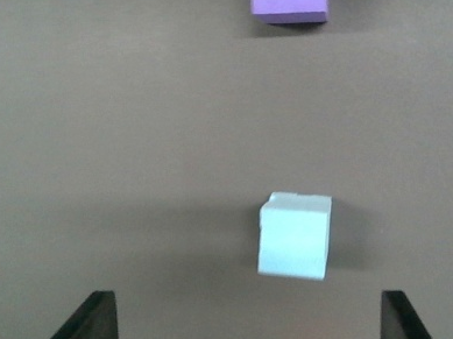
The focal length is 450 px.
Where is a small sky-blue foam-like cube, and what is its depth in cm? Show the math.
Position in the image: (294, 220)
Edges: (261, 233), (328, 237)
Apparent span = √((328 - 261)² + (237 - 233)²) = 67 px
Physical span ≈ 5.7 cm
Distance from the camera = focal length × physical span / apparent span = 450 × 5.7 / 67 = 38.3 cm
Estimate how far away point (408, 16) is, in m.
0.414
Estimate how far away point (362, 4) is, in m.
0.419
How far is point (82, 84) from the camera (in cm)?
47.5
